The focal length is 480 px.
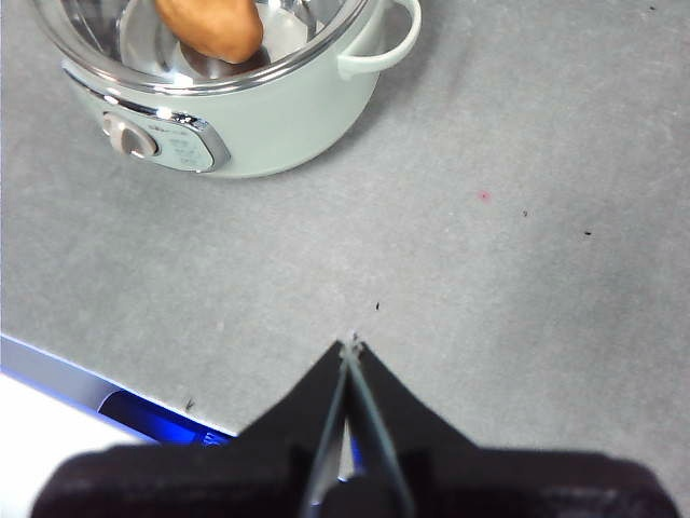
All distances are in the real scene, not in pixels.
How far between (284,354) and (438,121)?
0.244 m

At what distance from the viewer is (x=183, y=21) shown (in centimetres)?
34.9

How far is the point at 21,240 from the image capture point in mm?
405

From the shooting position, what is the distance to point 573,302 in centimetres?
39.2

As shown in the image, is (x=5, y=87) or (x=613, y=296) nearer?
(x=613, y=296)

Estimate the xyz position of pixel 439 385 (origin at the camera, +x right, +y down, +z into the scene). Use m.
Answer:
(0.066, 0.099, 0.375)

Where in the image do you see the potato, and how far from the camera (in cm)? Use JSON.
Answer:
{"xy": [210, 27], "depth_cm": 34.7}

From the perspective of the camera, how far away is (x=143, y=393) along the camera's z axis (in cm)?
37.3

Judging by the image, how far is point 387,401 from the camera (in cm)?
9.5

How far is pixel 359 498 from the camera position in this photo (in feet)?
0.213

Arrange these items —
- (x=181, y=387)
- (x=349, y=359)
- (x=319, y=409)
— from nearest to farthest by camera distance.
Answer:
1. (x=319, y=409)
2. (x=349, y=359)
3. (x=181, y=387)

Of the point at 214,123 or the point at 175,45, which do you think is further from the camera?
the point at 175,45

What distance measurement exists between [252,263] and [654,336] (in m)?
0.326

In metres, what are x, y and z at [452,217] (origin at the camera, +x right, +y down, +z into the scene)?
(0.084, -0.034, 0.413)

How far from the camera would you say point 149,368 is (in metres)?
0.378

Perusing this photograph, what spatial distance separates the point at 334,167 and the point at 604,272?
24.1 centimetres

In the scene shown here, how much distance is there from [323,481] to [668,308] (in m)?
0.398

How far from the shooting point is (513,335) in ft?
1.265
